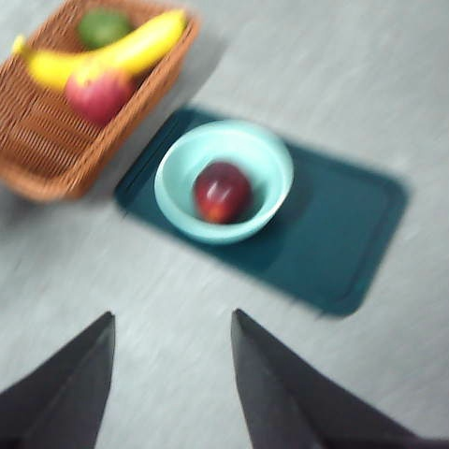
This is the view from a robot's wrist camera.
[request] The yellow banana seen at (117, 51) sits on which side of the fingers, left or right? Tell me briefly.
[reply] Looks like left.
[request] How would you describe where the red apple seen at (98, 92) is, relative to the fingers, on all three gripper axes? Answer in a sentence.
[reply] Move the gripper 77 mm to the left, 40 mm up and 365 mm forward.
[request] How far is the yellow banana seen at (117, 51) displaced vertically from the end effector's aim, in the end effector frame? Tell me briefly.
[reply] Around 80 mm up, I think.
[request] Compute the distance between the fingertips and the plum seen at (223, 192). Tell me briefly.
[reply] 263 mm in a straight line.
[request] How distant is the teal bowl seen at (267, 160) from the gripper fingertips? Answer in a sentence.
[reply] It's 309 mm.
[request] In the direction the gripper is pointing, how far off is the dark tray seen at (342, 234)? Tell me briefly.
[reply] Around 263 mm to go.
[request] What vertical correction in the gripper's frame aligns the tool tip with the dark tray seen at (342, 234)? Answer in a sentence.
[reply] For the arm to point straight at the dark tray seen at (342, 234), its up/down shift in gripper coordinates is 82 mm down.
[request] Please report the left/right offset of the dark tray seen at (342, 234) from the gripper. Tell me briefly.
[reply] 161 mm to the right.
